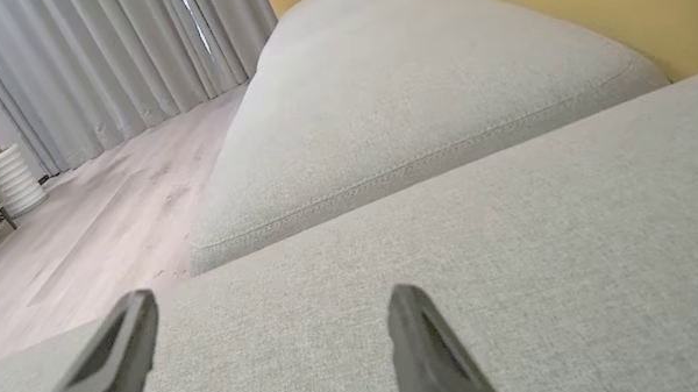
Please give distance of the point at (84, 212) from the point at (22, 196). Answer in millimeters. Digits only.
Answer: 857
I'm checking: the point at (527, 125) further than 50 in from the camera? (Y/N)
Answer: N.
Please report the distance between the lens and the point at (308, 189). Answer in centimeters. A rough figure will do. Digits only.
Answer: 64
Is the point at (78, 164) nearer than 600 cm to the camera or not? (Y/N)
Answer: Y.
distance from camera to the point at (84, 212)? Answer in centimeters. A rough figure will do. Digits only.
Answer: 257
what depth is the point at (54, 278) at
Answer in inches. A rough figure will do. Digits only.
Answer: 75
